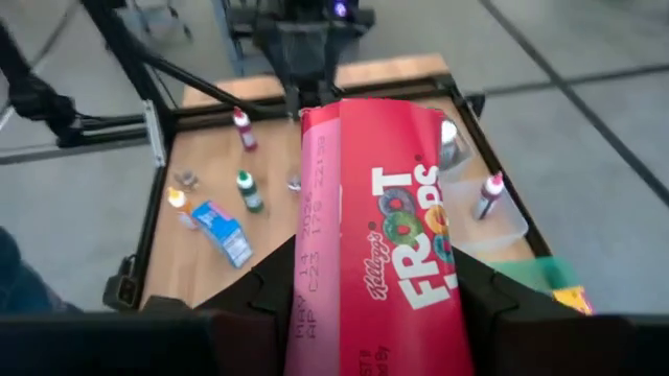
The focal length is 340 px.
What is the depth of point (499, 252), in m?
0.61
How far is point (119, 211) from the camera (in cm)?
175.8
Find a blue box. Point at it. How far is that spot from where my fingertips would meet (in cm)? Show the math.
Where the fingertips would meet: at (366, 243), depth ≈ 10.9 cm
Blue box: at (222, 228), depth ≈ 54.1 cm
Ahead = object depth - fingertip depth = 54.1 - 10.9 = 43.2 cm
Right of the fingertips ≈ -18.8 cm
Down from the fingertips ≈ 5.0 cm
Total distance = √(ahead² + right² + down²) = √(43.2² + (-18.8)² + 5.0²) = 47.4 cm
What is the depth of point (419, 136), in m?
0.08
